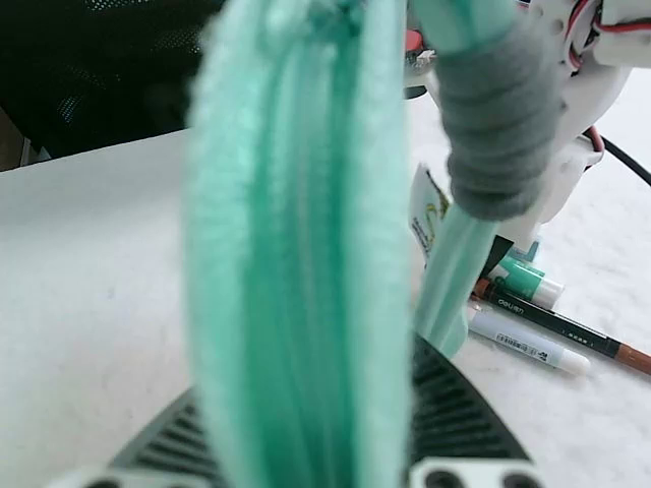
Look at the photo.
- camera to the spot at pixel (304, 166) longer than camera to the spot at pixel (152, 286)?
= nope
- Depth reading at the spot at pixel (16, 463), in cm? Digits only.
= 24.1
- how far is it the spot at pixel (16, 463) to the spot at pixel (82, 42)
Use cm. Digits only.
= 37.0
